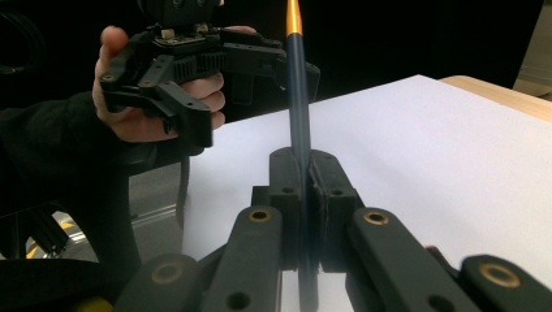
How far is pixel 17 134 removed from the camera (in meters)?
0.295

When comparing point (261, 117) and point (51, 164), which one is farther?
point (261, 117)

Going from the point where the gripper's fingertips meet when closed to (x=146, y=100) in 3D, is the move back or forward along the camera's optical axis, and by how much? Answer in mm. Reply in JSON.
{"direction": "forward", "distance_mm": 49}

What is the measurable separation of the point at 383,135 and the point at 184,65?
320 millimetres

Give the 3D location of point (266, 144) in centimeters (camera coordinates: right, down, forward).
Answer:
(-1.4, -1.9, 46.1)

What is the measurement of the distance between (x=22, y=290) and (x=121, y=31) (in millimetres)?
270

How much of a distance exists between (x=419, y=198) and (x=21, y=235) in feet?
4.546

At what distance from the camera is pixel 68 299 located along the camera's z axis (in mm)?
320

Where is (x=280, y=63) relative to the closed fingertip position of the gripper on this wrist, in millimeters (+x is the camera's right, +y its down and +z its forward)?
(-5, -79, 102)

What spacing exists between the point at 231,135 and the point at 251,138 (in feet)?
0.149

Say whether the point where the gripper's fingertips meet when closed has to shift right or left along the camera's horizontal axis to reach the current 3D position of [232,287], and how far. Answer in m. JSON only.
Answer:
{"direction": "left", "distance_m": 0.016}

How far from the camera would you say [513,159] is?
330 mm

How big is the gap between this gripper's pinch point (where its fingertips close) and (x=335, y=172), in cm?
2.5

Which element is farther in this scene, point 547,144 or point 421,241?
point 547,144

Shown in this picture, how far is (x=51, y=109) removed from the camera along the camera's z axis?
294mm

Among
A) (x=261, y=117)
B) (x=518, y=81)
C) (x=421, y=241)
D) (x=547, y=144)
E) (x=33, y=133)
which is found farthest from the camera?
(x=518, y=81)

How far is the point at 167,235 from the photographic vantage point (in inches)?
52.32

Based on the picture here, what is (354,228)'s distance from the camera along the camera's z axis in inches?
2.71

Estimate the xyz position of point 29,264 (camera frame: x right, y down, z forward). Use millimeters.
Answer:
(-256, 113, 292)

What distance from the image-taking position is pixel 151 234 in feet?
4.440

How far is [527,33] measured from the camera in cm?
104.4

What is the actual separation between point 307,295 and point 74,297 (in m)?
0.353

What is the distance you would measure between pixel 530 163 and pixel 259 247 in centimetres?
39.3

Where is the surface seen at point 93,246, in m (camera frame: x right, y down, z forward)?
(-0.282, 0.140, 0.434)

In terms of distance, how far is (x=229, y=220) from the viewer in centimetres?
32.8

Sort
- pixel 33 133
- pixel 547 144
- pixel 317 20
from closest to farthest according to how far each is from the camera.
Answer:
pixel 33 133 → pixel 547 144 → pixel 317 20

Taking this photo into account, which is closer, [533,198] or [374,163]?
[533,198]
